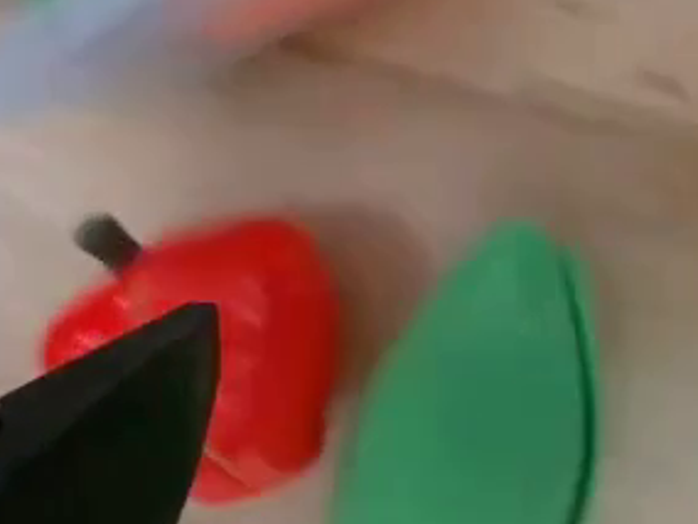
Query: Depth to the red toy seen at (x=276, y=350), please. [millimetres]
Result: 150
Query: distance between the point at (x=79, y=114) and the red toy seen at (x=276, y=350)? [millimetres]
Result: 100
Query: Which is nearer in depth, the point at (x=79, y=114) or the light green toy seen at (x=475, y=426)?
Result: light green toy seen at (x=475, y=426)
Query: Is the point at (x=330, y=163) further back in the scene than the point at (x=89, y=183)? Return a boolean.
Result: False
